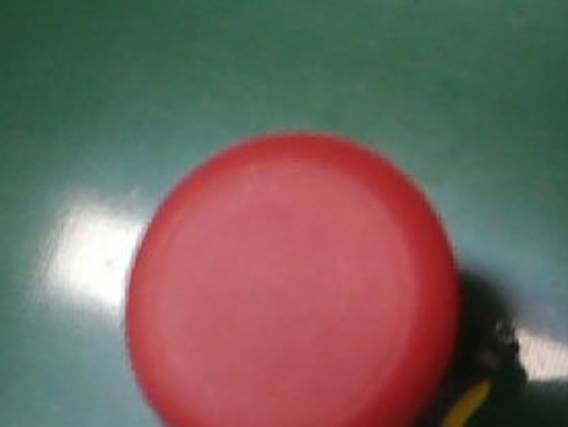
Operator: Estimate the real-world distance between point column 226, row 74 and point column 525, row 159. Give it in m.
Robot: approximately 0.060 metres
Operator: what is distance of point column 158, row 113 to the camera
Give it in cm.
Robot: approximately 20.0 centimetres
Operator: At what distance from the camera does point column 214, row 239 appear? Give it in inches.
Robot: approximately 4.1 inches
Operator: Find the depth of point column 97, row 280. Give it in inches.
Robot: approximately 7.7 inches
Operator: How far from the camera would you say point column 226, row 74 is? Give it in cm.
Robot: approximately 19.8 centimetres
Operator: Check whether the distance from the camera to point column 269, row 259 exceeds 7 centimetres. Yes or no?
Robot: yes
